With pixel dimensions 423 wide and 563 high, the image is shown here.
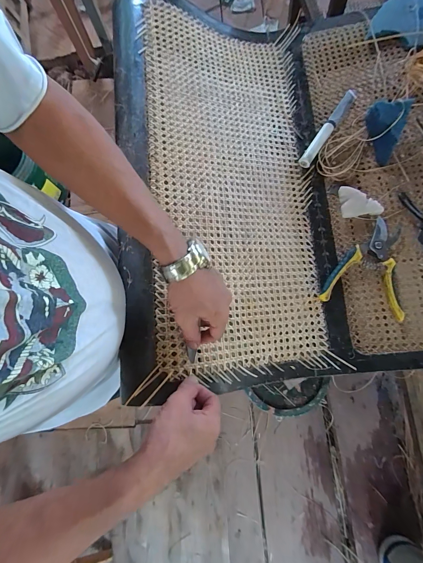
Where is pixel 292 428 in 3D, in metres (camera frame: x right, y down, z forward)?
(0.344, 0.625, 1.136)

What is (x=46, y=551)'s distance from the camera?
234mm

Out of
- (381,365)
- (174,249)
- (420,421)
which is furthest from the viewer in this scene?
(420,421)

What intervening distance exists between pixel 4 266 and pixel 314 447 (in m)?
1.326

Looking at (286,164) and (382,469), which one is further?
(382,469)

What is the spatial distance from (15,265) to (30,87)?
0.155 m

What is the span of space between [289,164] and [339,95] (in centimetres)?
18.5

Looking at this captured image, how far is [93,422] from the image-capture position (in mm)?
1205

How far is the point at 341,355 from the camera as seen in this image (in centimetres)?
48.1

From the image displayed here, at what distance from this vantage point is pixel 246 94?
55.1 cm

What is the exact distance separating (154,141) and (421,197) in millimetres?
502

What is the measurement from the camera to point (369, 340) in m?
0.478

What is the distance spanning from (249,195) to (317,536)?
1.358m

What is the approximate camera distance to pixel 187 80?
0.508 meters

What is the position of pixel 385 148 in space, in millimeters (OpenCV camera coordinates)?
(327, -250, 504)

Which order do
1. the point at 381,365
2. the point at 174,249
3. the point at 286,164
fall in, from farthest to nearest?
the point at 286,164, the point at 381,365, the point at 174,249

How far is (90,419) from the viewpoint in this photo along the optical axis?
1217 mm

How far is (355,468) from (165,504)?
786 mm

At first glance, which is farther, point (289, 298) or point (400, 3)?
point (400, 3)

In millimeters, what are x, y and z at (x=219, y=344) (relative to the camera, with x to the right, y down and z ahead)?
(12, 101, 429)

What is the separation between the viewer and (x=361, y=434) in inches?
43.62

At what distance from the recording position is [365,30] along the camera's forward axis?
0.563 meters

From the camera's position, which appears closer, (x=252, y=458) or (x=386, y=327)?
(x=386, y=327)
